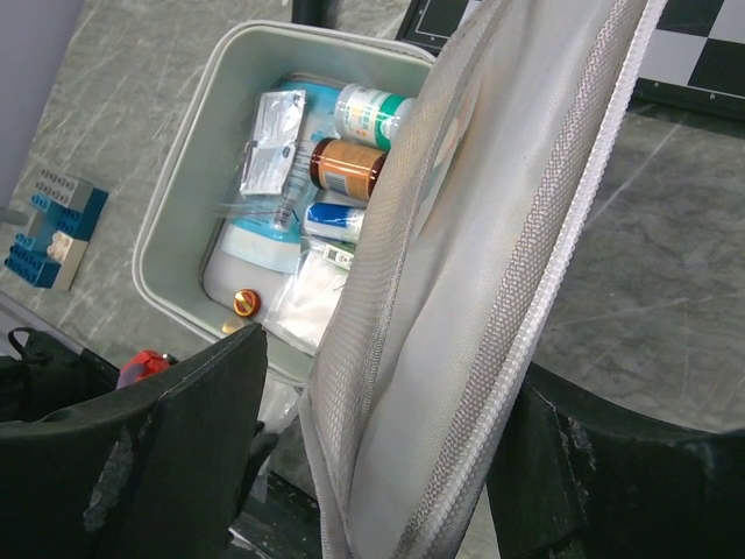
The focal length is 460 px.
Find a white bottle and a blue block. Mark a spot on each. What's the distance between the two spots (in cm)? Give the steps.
White bottle: pixel (368, 115), depth ≈ 36.2 cm
Blue block: pixel (37, 268), depth ≈ 51.1 cm
Gap across the image ≈ 39.6 cm
Depth gap = 51.1 - 36.2 = 14.9 cm
Straight-line distance = √(gap across the image² + depth gap²) = √(39.6² + 14.9²) = 42.3 cm
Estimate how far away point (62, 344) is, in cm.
52.5
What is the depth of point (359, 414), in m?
0.12
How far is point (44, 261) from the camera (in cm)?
51.3
